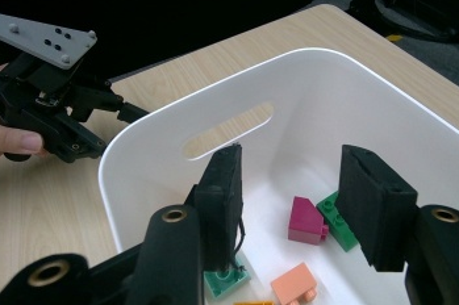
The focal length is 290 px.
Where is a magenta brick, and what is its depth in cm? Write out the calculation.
Pixel: (305, 221)
Opposite edges: (305, 242), (313, 206)
Size in the image = √((313 - 305)² + (242 - 206)²) = 37 px
True size ≈ 3.4 cm
Distance from the camera = focal length · true size / size in the image = 290 · 3.4 / 37 = 26.6 cm
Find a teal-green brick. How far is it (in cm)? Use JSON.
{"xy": [222, 280], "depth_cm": 23.9}
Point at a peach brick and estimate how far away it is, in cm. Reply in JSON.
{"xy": [293, 284], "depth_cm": 21.9}
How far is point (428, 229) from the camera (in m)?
0.064
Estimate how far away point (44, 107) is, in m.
0.249
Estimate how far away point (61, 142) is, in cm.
24.9
